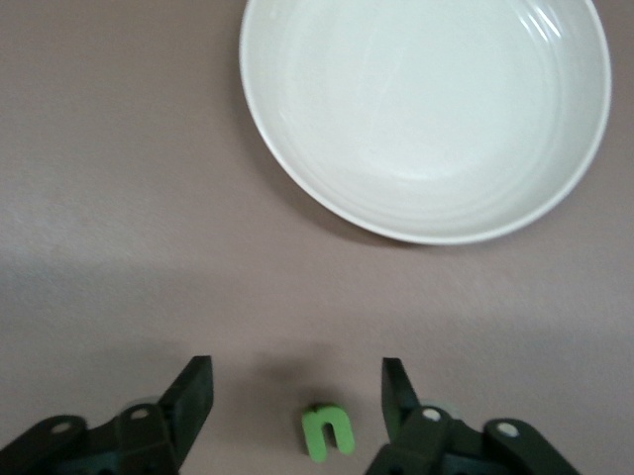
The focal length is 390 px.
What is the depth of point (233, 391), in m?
0.195
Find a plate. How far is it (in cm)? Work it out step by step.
Position in the image: (439, 123)
Endpoints: (255, 122), (605, 122)
Apparent span = 605 - 255 = 350 px
Physical span ≈ 18.1 cm
Depth = focal length · physical span / apparent span = 390 · 18.1 / 350 = 20.2 cm
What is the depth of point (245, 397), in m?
0.195
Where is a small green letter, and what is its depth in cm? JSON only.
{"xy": [331, 415], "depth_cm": 18.9}
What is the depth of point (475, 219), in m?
0.200
